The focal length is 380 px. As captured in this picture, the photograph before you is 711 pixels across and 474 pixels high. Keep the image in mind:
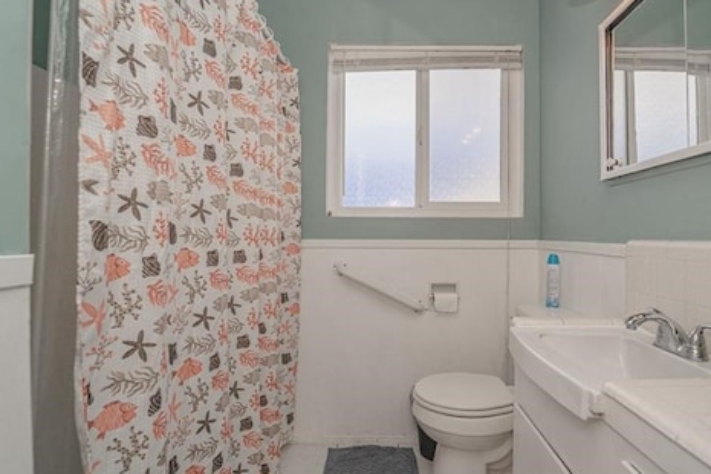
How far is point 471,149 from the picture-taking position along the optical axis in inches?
74.4

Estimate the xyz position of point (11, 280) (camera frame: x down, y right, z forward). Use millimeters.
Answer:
(66, -512, 644)

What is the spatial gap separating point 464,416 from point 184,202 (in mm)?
1116

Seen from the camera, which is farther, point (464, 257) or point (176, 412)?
point (464, 257)

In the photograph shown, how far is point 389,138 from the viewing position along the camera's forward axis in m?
1.94

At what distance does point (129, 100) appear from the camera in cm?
81

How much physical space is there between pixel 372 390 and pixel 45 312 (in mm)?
1429

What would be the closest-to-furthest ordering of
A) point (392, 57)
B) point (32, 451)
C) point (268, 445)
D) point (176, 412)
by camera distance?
point (32, 451), point (176, 412), point (268, 445), point (392, 57)

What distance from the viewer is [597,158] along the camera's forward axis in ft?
4.20

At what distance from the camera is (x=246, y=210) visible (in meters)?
1.33

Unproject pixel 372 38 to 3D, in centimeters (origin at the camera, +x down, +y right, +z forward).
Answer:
(-99, 10, 190)

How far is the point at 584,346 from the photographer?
0.96 metres

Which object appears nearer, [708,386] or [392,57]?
[708,386]

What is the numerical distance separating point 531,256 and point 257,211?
4.25 ft

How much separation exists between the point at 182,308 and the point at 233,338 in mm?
310

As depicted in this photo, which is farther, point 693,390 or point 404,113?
point 404,113

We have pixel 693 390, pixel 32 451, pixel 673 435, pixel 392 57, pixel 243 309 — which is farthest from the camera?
pixel 392 57

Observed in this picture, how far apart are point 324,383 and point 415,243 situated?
820 millimetres

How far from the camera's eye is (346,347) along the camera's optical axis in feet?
6.22

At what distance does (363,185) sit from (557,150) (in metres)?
0.93

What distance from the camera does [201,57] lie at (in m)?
1.07

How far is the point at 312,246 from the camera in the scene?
6.36ft

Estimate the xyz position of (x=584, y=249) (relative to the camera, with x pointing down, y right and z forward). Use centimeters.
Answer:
(5, 88, 135)
